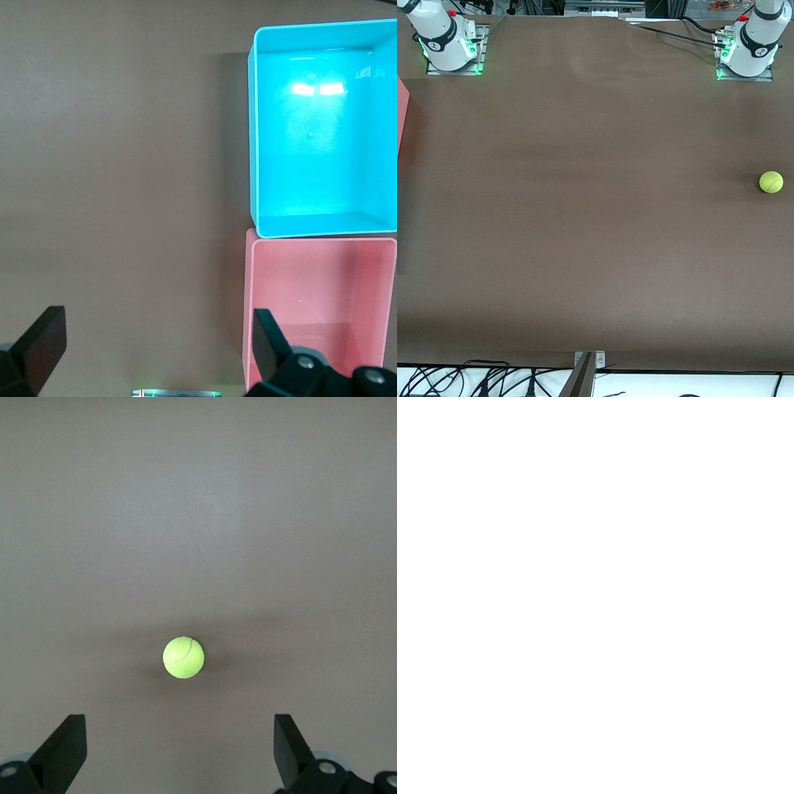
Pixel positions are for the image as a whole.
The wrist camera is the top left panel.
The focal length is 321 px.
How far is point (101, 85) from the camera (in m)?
0.573
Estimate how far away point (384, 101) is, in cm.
53.6
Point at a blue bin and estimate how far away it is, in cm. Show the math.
Position in the image: (331, 27)
Edges: (334, 23), (338, 234)
Size in pixels = sqrt((338 - 334)^2 + (234 - 23)^2) = 211 px
Physical size ≈ 32.0 cm
Distance from the camera = focal length * physical size / size in pixels = 321 * 32.0 / 211 = 48.7 cm
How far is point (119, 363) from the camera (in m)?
0.673
